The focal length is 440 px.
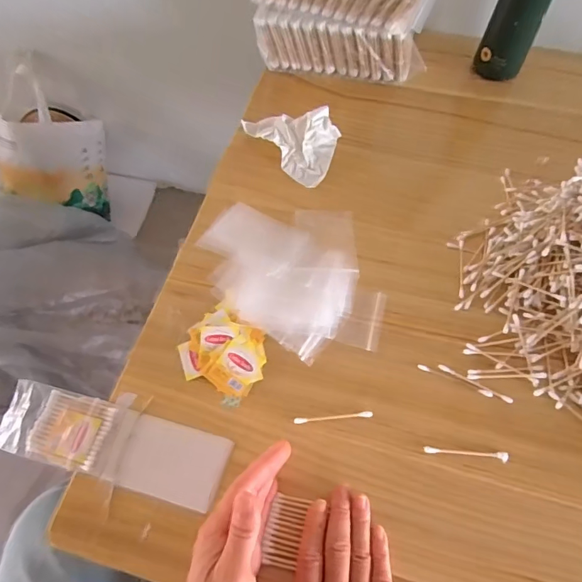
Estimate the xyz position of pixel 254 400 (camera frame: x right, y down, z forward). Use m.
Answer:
(-0.037, 0.110, 0.444)

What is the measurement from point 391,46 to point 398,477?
553 mm

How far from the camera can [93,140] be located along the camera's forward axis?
1272 mm

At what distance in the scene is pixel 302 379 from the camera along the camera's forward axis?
453mm

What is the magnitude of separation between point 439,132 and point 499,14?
0.164 meters

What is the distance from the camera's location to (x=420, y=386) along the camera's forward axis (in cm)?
44.3

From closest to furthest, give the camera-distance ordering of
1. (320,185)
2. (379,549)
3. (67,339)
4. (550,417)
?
(379,549) → (550,417) → (320,185) → (67,339)

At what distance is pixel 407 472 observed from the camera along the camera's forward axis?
16.31 inches

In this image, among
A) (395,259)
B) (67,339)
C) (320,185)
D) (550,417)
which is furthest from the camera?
(67,339)

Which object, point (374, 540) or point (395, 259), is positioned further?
point (395, 259)

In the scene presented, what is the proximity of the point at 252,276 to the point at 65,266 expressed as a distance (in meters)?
0.853

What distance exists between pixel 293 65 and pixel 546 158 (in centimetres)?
38.5

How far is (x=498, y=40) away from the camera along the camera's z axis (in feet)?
2.008

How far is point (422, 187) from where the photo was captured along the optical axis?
0.585m

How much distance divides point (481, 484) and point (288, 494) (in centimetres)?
17.6

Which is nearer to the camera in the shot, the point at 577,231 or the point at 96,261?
the point at 577,231

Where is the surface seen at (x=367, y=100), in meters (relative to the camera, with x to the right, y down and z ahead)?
(0.114, -0.285, 0.663)

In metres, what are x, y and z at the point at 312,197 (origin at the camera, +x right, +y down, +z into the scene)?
(0.027, -0.120, 0.571)

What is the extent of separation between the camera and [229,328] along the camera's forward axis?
47.3cm

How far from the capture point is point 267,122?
610mm

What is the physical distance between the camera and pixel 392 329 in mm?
475

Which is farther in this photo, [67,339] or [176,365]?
[67,339]

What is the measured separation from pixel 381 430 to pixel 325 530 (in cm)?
10.3
